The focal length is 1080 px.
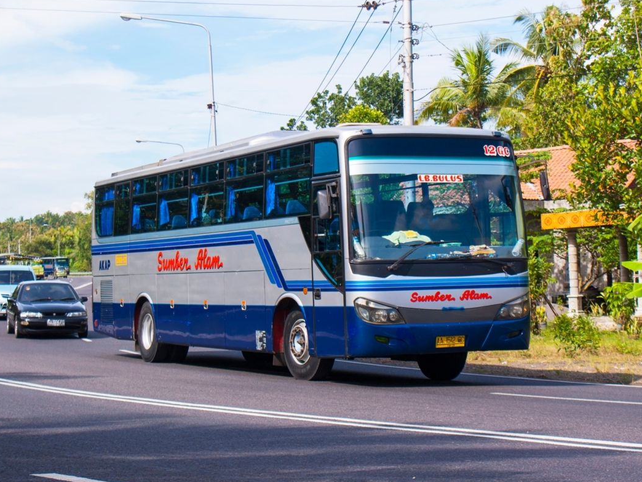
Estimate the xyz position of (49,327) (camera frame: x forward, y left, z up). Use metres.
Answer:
(27.68, 6.95, -2.20)

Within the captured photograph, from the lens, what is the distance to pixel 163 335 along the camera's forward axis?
1943cm

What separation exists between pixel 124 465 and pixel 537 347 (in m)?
14.0

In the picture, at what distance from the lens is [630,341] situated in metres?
22.5

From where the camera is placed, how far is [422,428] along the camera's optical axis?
397 inches

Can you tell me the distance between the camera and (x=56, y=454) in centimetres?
889

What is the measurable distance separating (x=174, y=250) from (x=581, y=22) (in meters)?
32.0

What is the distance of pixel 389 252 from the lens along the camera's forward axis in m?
13.8

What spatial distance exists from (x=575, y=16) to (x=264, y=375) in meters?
35.8

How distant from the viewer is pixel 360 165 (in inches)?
552

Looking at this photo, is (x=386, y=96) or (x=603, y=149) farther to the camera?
(x=386, y=96)

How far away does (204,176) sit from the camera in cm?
1805

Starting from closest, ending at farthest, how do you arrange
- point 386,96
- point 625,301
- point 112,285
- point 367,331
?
point 367,331 → point 112,285 → point 625,301 → point 386,96

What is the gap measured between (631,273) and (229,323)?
59.5ft

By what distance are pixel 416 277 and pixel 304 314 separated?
6.31 ft

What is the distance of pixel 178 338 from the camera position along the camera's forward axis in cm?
1888

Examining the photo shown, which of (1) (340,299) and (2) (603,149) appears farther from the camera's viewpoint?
(2) (603,149)

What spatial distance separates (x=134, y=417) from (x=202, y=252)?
22.7 feet

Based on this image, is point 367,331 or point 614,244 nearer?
point 367,331

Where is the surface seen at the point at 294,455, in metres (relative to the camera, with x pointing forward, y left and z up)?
(8.60, 0.21, -1.71)

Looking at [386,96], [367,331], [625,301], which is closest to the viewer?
[367,331]

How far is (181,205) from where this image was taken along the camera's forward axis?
18815 mm

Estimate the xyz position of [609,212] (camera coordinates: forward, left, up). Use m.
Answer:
(22.60, -6.03, 0.59)
